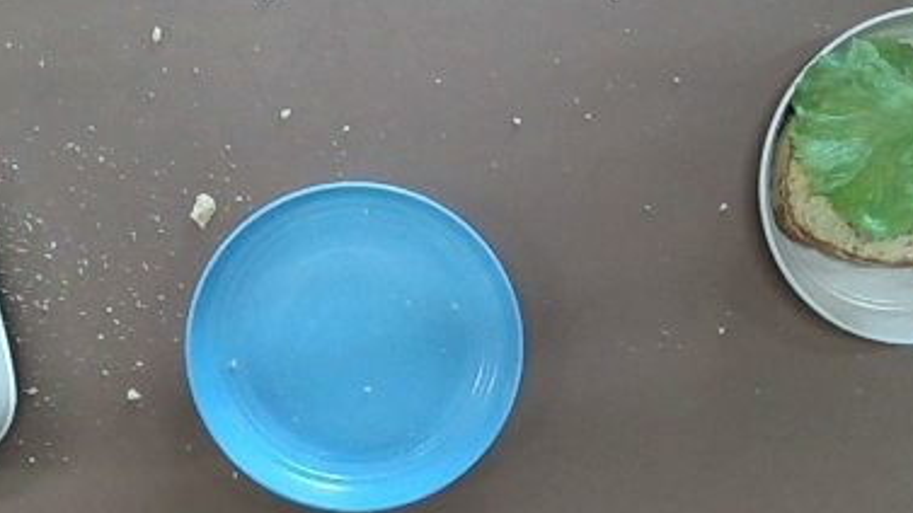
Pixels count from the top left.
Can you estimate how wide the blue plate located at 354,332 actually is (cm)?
roughly 19.7cm
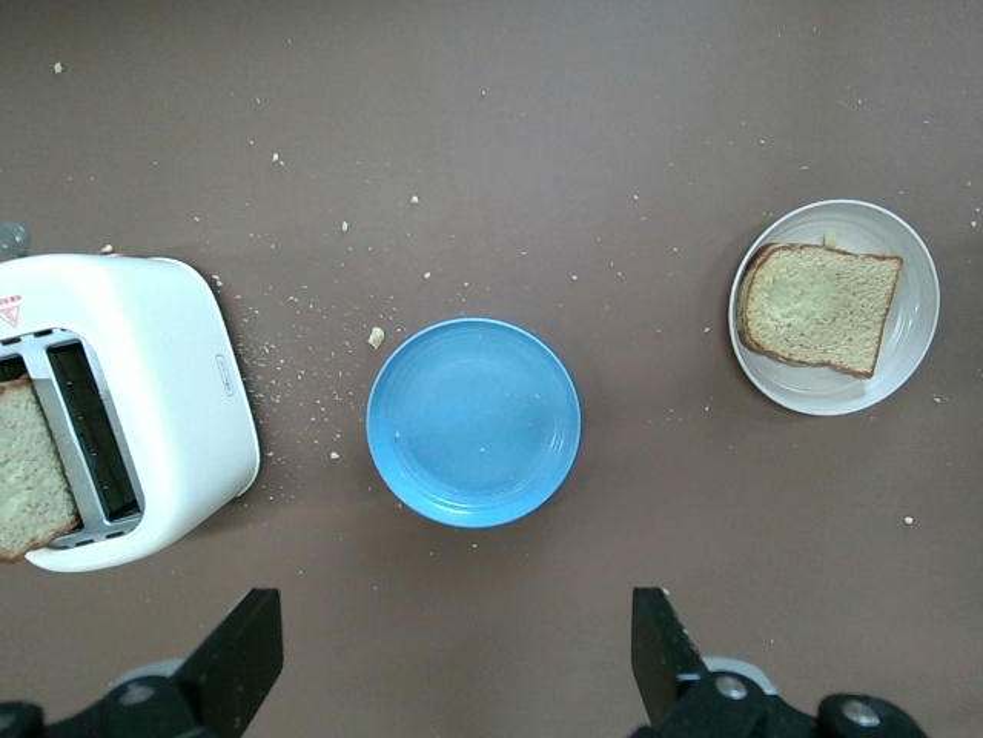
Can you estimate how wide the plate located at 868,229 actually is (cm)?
roughly 19.3cm
